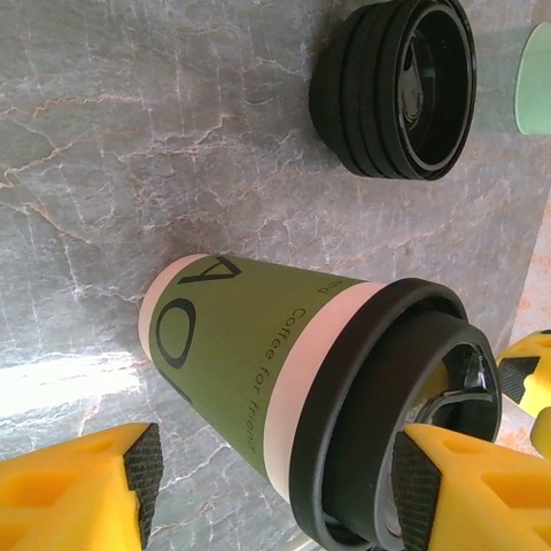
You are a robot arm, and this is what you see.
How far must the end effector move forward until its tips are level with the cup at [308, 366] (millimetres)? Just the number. 31
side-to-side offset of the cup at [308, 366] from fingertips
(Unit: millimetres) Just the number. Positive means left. -8
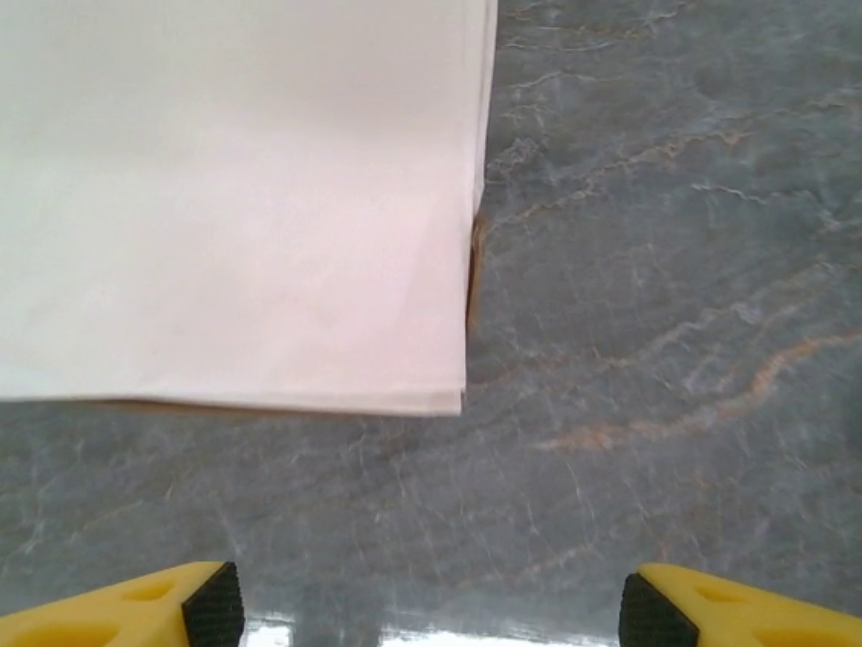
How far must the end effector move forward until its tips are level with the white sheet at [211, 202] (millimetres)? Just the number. 108
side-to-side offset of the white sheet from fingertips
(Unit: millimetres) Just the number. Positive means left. +65
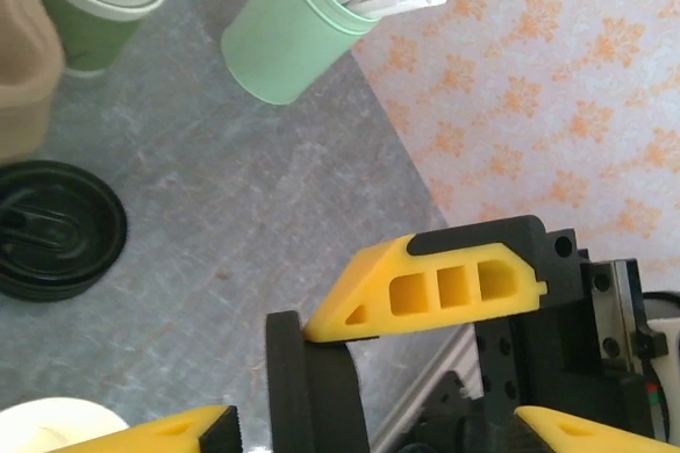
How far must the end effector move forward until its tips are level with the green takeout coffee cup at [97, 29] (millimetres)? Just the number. 299
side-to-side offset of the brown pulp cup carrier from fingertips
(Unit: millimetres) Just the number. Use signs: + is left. +197
